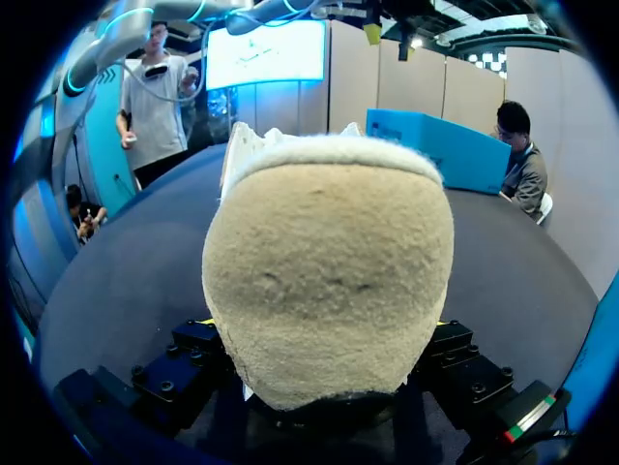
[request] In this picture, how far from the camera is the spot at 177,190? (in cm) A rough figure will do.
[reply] Approx. 34 centimetres
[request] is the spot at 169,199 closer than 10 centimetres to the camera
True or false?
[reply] False
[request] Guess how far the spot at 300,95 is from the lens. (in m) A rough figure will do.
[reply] Approx. 1.51 metres
